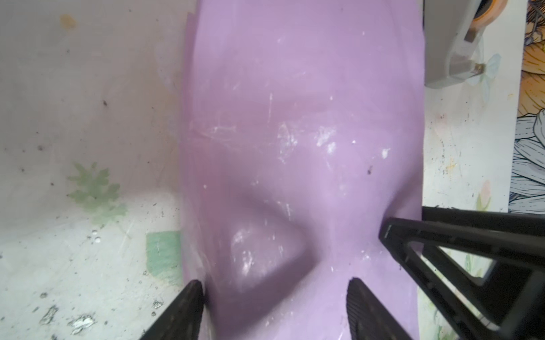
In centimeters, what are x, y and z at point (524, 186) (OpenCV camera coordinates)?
(54.8, 3.4, 48.1)

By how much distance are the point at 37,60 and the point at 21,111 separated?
0.024 meters

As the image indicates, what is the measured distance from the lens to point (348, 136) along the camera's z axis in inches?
3.61

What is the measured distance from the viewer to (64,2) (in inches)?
4.43

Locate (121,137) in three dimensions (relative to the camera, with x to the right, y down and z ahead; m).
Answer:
(-0.086, -0.018, 0.130)

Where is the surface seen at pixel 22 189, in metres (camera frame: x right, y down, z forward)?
(-0.123, 0.009, 0.114)

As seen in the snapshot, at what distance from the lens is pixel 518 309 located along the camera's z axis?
96 millimetres

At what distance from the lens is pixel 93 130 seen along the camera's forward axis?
12.4 centimetres

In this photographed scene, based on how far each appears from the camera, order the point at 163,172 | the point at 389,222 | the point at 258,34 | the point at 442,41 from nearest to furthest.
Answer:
the point at 258,34 → the point at 389,222 → the point at 163,172 → the point at 442,41

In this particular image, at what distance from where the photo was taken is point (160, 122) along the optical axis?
5.45 inches

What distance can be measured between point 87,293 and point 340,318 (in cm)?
14.1

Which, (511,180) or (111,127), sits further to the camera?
(511,180)

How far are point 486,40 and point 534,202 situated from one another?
1.202ft

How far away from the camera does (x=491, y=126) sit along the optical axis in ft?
1.225

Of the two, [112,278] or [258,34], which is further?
[112,278]

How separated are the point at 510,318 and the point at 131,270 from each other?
0.638 feet

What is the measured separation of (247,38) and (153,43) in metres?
0.090

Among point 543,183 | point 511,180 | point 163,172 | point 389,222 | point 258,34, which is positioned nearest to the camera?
point 258,34

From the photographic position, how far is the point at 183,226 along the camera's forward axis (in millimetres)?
149

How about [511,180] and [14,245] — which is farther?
[511,180]

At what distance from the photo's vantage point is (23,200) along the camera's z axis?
0.375ft

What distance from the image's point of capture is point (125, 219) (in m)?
0.136

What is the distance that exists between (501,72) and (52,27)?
57.1 centimetres
